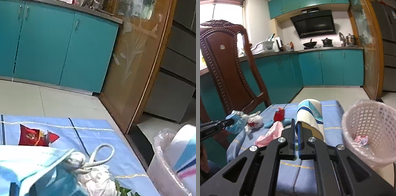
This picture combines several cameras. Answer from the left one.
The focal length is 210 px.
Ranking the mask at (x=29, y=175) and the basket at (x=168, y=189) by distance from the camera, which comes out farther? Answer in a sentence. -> Measured from the camera, the farther of the mask at (x=29, y=175) and the basket at (x=168, y=189) is the basket.
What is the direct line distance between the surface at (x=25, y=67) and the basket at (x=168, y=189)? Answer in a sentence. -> The straight-line distance between the surface at (x=25, y=67) and the basket at (x=168, y=189) is 1.67 metres.
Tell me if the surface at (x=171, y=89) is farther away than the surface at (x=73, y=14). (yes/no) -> yes
